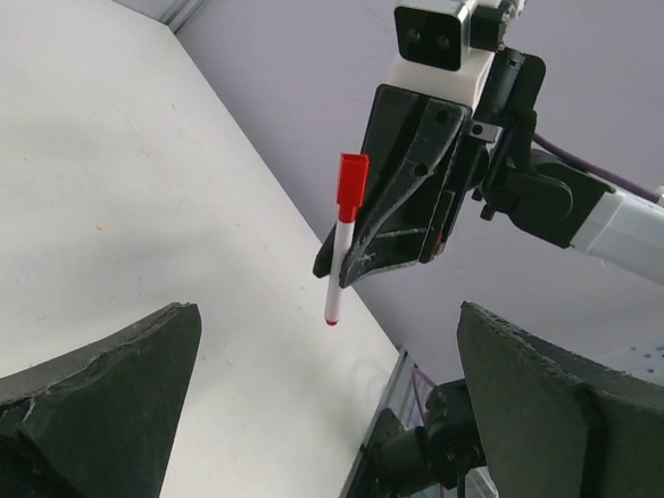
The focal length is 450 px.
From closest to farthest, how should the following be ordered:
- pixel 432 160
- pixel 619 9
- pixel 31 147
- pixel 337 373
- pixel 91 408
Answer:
1. pixel 91 408
2. pixel 432 160
3. pixel 31 147
4. pixel 337 373
5. pixel 619 9

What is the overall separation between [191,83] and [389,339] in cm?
55.2

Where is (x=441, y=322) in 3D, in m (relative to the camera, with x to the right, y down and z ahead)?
(0.191, 0.128, 0.776)

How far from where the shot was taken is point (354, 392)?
55.9cm

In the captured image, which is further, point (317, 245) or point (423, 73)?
point (317, 245)

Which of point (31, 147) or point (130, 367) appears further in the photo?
point (31, 147)

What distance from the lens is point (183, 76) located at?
0.711m

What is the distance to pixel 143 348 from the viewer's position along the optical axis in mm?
106

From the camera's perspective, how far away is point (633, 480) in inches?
2.44

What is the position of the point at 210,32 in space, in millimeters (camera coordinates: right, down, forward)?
(-220, -393, 811)

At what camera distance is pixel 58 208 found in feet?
1.166

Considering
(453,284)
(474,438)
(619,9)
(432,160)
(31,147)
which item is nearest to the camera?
(432,160)

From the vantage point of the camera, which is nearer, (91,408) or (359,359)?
(91,408)

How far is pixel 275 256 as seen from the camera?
0.607 metres

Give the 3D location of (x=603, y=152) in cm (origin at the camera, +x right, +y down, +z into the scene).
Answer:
(38.8, -13.7, 64.0)

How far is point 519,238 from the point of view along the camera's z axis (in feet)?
2.340

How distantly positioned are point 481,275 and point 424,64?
53.3 cm

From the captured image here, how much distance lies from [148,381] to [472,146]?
0.766ft

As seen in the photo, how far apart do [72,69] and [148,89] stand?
0.120 m

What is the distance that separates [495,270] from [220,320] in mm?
482

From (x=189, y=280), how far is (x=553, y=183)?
32.9cm

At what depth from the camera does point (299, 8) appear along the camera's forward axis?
0.757 meters

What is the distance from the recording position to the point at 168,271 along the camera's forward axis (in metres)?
0.417
